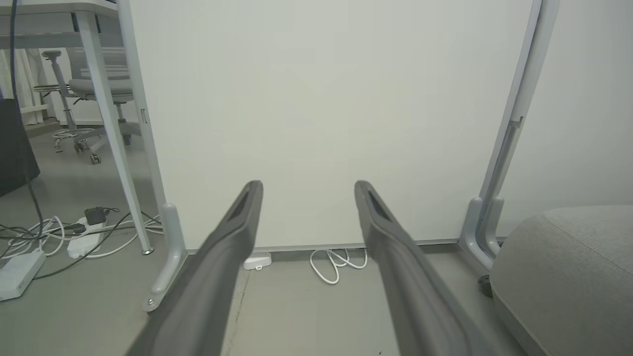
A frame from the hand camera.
Prompt: distance camera the point at <105, 232>
Response: 910 millimeters

Prompt: What depth does the camera see the point at <323, 37> at?
Response: 561 millimeters

Prompt: Where along the depth axis is the point at <379, 163>, counting from the camera?
Response: 697 millimeters

Prompt: Identify whichever of the point at <443, 270> and the point at <331, 19> lies farther from the camera.
Response: the point at <443, 270>

Prompt: The point at <386, 23> or the point at <285, 176>, which one's closer?
Response: the point at <386, 23>

